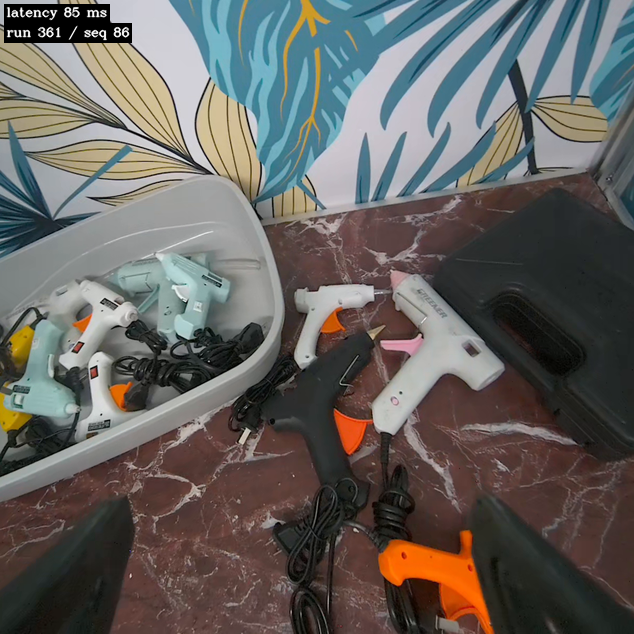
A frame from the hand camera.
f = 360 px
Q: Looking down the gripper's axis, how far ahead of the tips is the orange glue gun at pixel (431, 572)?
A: 4.3 in more.
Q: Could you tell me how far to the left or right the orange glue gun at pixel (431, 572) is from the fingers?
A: 4.2 in to the right to line up with the orange glue gun at pixel (431, 572).
